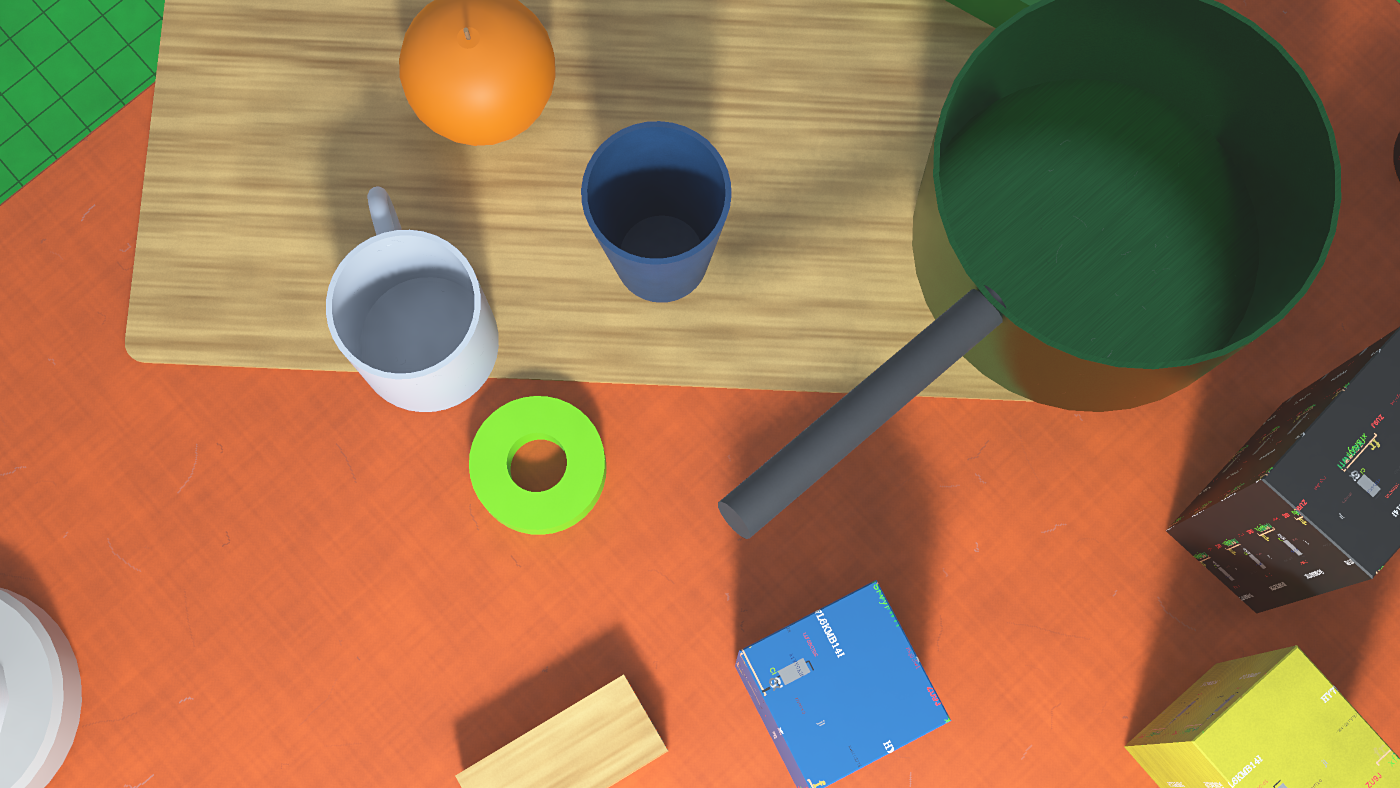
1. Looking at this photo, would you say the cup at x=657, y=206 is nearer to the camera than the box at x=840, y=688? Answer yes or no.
No
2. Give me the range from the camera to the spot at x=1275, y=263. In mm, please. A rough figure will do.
Approx. 936 millimeters
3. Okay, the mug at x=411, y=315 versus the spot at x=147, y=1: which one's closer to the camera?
The mug at x=411, y=315
